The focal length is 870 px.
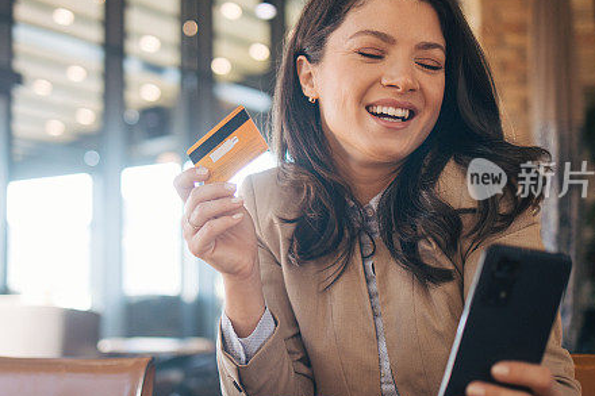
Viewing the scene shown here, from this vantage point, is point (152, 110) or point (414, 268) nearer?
point (414, 268)

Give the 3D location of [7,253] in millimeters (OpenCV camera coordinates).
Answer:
(-2056, 395, 6005)

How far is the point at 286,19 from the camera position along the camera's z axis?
9107 mm

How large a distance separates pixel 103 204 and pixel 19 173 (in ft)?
3.35

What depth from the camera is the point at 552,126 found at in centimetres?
498

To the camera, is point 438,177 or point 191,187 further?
point 438,177

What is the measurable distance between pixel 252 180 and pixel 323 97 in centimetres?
23

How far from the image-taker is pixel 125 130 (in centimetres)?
713

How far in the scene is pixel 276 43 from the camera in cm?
900

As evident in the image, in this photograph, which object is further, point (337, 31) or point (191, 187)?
point (337, 31)

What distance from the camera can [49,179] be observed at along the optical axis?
6.87 m

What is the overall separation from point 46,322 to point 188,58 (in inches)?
163

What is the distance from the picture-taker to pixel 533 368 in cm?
93

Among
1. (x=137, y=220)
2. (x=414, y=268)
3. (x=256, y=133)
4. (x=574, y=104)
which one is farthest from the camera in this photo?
(x=137, y=220)

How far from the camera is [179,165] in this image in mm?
7769

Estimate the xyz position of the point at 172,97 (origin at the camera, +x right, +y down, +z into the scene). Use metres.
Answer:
(-1.14, -0.91, 7.82)

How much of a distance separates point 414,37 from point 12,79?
5013mm

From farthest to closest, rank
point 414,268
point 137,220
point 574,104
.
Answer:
point 137,220 → point 574,104 → point 414,268

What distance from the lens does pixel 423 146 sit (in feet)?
5.35

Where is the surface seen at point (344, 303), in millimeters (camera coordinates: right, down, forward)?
(79, 181, 1501)

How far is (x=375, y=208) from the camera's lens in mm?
1600

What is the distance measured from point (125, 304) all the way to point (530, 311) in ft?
21.0

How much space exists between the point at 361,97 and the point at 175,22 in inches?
256
